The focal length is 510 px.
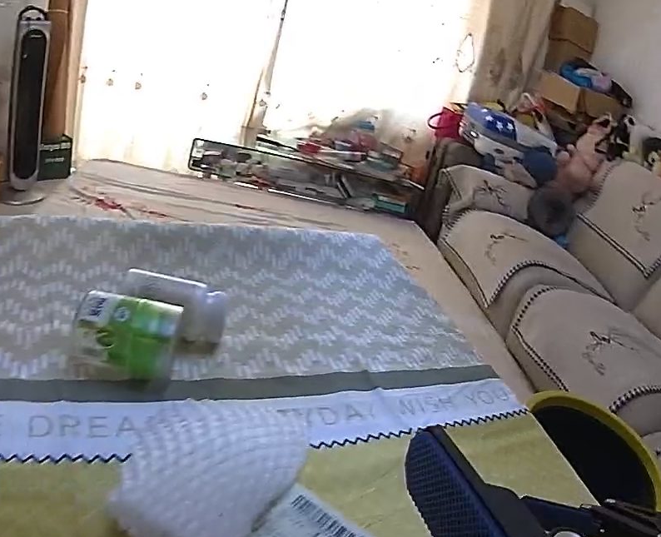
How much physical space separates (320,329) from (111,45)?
277.2cm

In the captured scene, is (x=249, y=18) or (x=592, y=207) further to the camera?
(x=249, y=18)

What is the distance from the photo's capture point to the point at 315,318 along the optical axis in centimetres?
48.8

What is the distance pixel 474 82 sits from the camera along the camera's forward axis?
297.0 centimetres

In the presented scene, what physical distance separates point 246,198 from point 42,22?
132.5 centimetres

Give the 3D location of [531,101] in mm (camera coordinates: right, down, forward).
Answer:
(1259, -985, 2817)

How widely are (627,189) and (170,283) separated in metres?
2.34

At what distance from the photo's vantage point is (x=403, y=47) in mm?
2829

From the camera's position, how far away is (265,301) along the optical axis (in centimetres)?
49.3

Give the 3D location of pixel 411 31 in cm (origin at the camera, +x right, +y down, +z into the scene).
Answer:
(54.8, -138.1, 279.4)

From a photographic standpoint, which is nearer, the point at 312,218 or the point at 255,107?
the point at 312,218

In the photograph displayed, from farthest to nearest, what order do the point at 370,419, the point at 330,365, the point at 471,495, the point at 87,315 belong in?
the point at 330,365, the point at 370,419, the point at 87,315, the point at 471,495

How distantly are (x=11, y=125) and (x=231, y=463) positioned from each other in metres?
2.47

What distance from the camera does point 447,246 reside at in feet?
7.70

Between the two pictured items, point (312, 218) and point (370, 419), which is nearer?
point (370, 419)

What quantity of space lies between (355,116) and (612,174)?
5.000 ft

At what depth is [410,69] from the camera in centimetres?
289.8

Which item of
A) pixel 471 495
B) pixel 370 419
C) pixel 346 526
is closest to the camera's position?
pixel 471 495

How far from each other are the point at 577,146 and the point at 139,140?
248.9 centimetres

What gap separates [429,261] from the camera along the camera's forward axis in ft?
7.70

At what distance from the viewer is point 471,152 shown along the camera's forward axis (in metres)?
2.57

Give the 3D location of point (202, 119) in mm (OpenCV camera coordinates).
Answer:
(-710, -874, 2824)

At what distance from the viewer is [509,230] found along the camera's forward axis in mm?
2079
